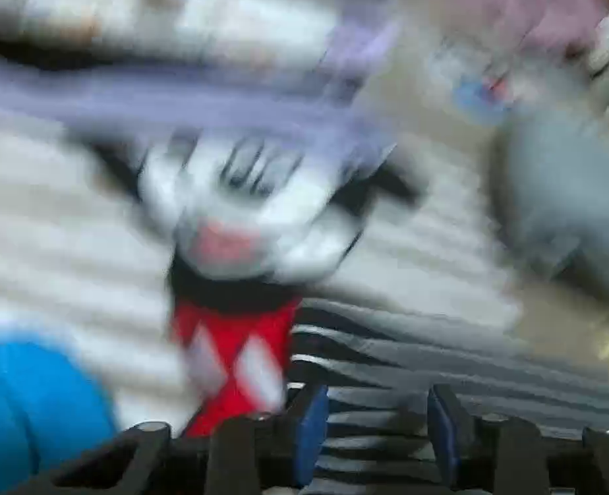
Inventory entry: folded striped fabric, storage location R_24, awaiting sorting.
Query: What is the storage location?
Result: R_24
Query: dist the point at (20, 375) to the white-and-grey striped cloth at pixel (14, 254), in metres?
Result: 0.050
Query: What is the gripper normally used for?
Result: It is used for grasping and moving objects.
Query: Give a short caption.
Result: A blurry view of a cartoon mouse figure among striped and coloured fabrics, seen past a gripper.
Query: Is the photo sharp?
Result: No, it's blurry
